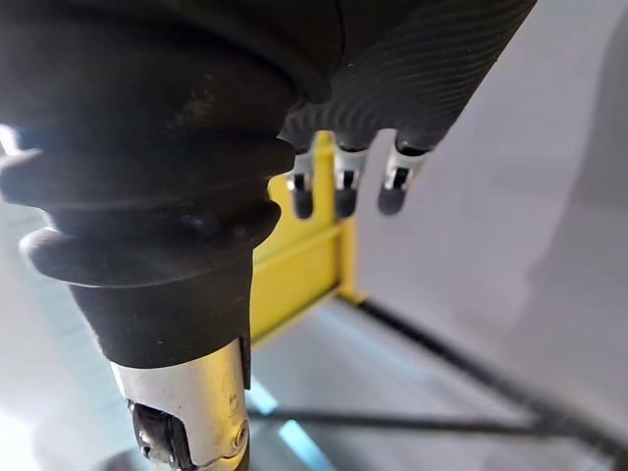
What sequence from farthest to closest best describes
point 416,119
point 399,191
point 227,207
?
point 399,191
point 416,119
point 227,207

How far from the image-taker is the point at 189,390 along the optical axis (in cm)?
7.8

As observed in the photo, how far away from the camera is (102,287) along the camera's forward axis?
0.064m

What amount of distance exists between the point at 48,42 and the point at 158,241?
0.033 metres

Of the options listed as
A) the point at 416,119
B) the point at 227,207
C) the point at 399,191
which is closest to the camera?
the point at 227,207

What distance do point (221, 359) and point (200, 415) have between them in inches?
0.67

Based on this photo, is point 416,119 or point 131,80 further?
point 416,119

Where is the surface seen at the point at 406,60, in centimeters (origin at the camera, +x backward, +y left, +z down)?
(-6.1, -2.1, -3.8)

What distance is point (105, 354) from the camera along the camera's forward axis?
0.075 meters

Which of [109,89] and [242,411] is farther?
[242,411]

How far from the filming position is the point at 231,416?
0.088 meters

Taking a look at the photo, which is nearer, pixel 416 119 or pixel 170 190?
pixel 170 190

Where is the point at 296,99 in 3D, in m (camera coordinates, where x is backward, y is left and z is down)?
(-0.061, 0.002, -0.030)

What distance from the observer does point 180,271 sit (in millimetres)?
60

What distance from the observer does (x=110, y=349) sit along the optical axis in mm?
73

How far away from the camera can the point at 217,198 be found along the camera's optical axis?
2.37 inches

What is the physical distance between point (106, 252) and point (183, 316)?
2.3 centimetres

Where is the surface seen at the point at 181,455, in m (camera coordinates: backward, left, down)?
(-0.084, 0.035, 0.059)

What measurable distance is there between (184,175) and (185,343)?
0.044 meters

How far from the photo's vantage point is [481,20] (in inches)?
2.17

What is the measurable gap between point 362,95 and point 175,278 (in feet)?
0.199

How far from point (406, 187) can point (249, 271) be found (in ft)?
0.351

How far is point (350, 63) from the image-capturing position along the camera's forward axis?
61 mm
